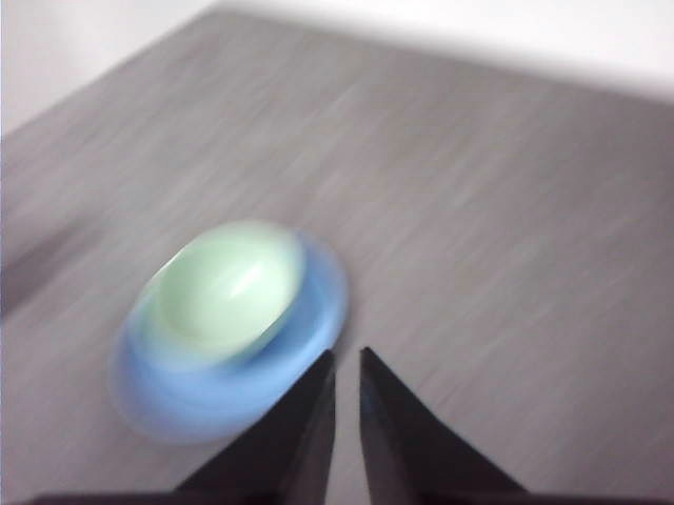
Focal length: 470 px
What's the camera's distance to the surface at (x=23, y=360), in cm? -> 46.5 centimeters, roughly.
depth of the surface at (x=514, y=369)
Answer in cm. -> Around 41.5 centimeters.
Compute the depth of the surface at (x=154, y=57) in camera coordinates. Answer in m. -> Roughly 0.853 meters.
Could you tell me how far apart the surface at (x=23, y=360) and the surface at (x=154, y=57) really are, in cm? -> I'd say 59.8 centimeters.
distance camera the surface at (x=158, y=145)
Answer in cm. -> Roughly 68.1 centimeters from the viewpoint.
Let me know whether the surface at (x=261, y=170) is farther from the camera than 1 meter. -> No
